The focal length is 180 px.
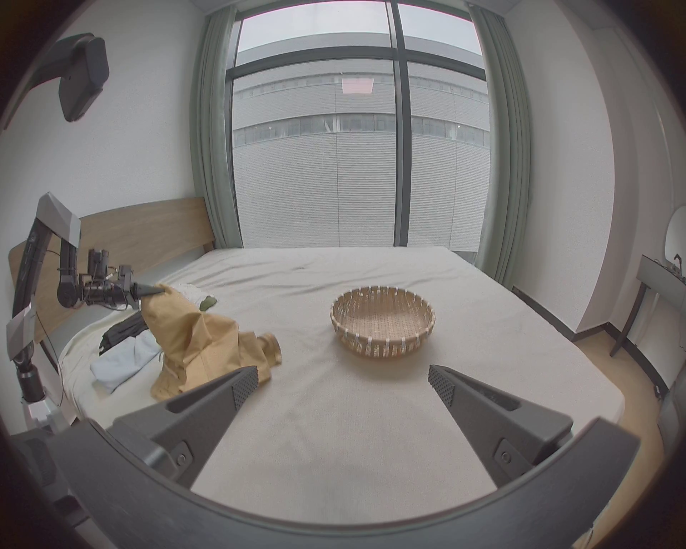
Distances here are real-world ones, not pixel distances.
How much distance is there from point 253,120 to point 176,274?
4.409ft

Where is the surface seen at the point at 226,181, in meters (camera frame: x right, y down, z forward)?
(-0.915, -0.741, 1.215)

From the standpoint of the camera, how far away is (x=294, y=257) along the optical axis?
1165 millimetres

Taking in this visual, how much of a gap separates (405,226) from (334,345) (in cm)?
115.3

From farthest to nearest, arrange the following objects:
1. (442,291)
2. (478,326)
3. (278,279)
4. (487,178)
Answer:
(487,178) → (278,279) → (442,291) → (478,326)

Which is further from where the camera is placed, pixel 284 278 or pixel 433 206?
pixel 433 206

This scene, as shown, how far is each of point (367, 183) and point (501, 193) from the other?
1072 mm

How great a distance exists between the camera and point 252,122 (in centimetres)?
117.3

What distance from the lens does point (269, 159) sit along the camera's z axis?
129.4 cm

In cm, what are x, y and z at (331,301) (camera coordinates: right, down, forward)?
(-4.0, 9.5, 66.7)

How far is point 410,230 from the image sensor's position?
4.476 ft

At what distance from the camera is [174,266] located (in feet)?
3.421

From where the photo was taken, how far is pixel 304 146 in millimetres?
1254

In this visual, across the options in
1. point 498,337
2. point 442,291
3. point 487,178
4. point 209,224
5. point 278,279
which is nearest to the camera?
point 498,337

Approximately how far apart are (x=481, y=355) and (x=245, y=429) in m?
0.555

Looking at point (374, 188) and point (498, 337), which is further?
point (374, 188)

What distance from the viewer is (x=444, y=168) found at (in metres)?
1.163

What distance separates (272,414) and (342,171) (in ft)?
4.903

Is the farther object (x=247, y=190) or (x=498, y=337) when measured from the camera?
(x=247, y=190)

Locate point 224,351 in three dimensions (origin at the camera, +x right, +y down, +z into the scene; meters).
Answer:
(-0.254, 0.163, 0.339)

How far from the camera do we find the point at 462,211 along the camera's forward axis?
1.264m

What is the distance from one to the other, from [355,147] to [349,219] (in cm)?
57.5

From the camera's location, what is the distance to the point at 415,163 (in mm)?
1177
